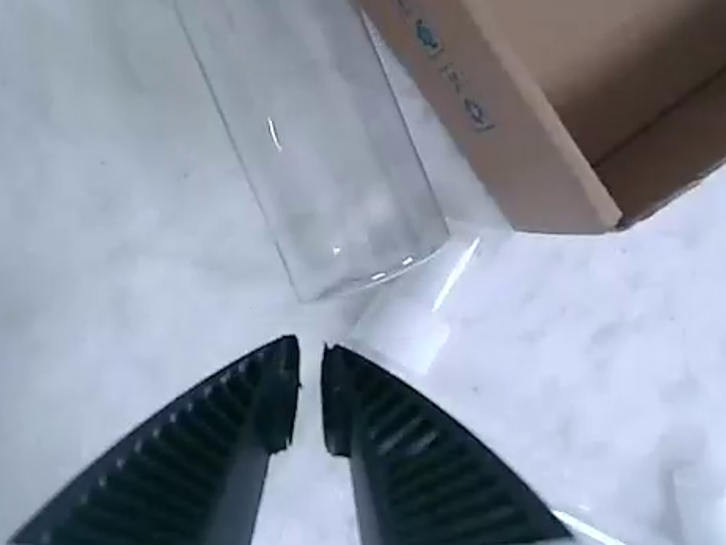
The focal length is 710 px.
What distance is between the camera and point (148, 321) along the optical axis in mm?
200

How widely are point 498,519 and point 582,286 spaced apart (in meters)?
0.159

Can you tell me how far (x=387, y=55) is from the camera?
217mm

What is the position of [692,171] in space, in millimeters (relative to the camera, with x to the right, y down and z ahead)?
(79, -24, 173)

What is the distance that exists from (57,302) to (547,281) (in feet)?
0.495

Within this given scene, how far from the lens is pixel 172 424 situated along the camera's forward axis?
0.356ft

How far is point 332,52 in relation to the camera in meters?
0.206

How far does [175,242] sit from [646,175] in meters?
0.130

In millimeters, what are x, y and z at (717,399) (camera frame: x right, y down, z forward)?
(121, 43, 249)

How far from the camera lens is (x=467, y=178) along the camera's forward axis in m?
0.231

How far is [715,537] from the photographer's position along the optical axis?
25.3 cm

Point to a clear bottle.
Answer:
[296, 106]

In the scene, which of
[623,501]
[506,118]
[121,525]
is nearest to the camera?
[121,525]

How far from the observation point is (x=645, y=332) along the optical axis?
241 mm

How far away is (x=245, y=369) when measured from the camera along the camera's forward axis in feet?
0.412

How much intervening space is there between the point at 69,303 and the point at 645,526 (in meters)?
0.198

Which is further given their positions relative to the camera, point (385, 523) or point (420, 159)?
point (420, 159)

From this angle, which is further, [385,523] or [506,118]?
[506,118]
